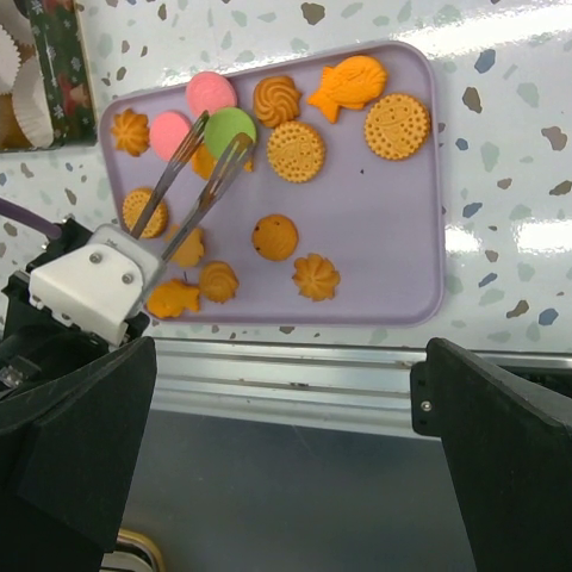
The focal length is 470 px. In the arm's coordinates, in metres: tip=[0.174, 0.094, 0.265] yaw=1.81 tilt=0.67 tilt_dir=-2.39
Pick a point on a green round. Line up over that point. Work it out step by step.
Green round: pixel (230, 122)
Going straight down, the gripper lands at: (407, 227)
Gap right in the image ≈ -0.144 m
Gap up in the image ≈ 0.081 m
Image right, in the arm's axes = (cos(yaw), sin(yaw)) = (cos(1.81), sin(1.81)) = (-0.237, 0.972)
Image up, in the arm's axes = (-sin(yaw), cos(yaw)) = (-0.972, -0.237)
Move = gap right × image right + gap up × image up = -0.144 × (-0.237, 0.972) + 0.081 × (-0.972, -0.237) = (-0.045, -0.159) m
Target = tip + move = (0.174, 0.094) + (-0.045, -0.159) = (0.129, -0.065) m
Length of the move = √((-0.045)² + (-0.159)²) = 0.165 m
Lined up before moving (within 0.02 m)? 0.165 ≥ 0.02, so no
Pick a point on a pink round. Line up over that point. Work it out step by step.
Pink round: pixel (209, 89)
Going straight down, the gripper lands at: (407, 227)
Gap right in the image ≈ -0.164 m
Gap up in the image ≈ 0.107 m
Image right, in the arm's axes = (cos(yaw), sin(yaw)) = (cos(1.81), sin(1.81)) = (-0.237, 0.972)
Image up, in the arm's axes = (-sin(yaw), cos(yaw)) = (-0.972, -0.237)
Move = gap right × image right + gap up × image up = -0.164 × (-0.237, 0.972) + 0.107 × (-0.972, -0.237) = (-0.065, -0.185) m
Target = tip + move = (0.174, 0.094) + (-0.065, -0.185) = (0.109, -0.091) m
Length of the move = √((-0.065)² + (-0.185)²) = 0.196 m
Lined up before moving (within 0.02 m)? 0.196 ≥ 0.02, so no
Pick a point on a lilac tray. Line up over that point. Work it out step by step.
Lilac tray: pixel (368, 213)
Going straight down, the gripper lands at: (407, 227)
Gap right in the image ≈ -0.033 m
Gap up in the image ≈ 0.009 m
Image right, in the arm's axes = (cos(yaw), sin(yaw)) = (cos(1.81), sin(1.81)) = (-0.237, 0.972)
Image up, in the arm's axes = (-sin(yaw), cos(yaw)) = (-0.972, -0.237)
Move = gap right × image right + gap up × image up = -0.033 × (-0.237, 0.972) + 0.009 × (-0.972, -0.237) = (-0.001, -0.034) m
Target = tip + move = (0.174, 0.094) + (-0.001, -0.034) = (0.173, 0.060) m
Length of the move = √((-0.001)² + (-0.034)²) = 0.034 m
Lined up before moving (within 0.02 m)? 0.034 ≥ 0.02, so no
